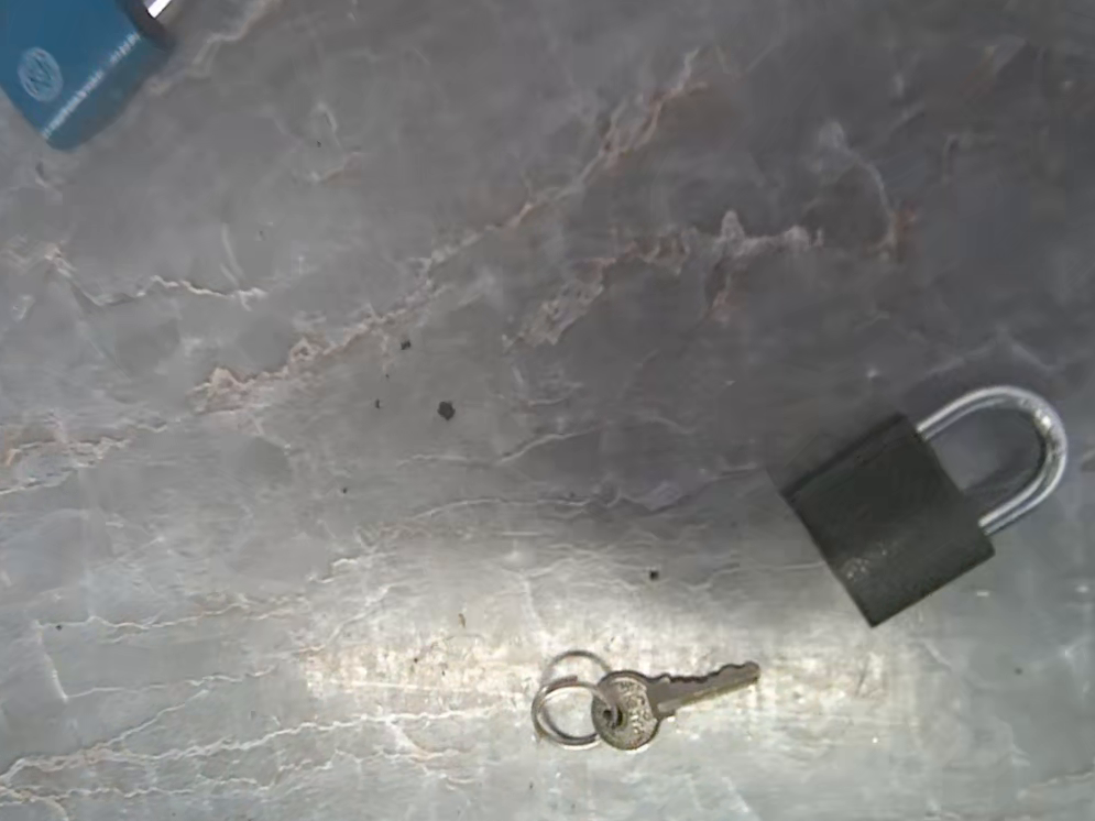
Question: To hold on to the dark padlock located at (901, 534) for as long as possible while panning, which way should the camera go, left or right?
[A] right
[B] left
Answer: A

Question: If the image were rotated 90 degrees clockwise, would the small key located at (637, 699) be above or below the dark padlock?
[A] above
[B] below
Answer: A

